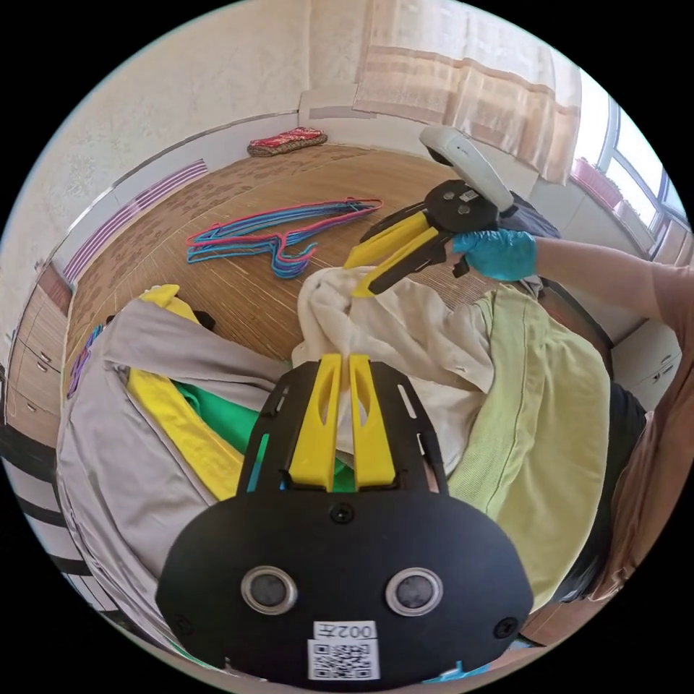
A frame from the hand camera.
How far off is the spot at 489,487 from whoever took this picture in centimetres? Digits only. 20.9
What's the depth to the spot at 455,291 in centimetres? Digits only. 38.8
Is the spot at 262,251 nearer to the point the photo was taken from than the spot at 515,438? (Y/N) N
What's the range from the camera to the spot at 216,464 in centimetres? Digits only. 18.7
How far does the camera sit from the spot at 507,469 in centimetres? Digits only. 22.1
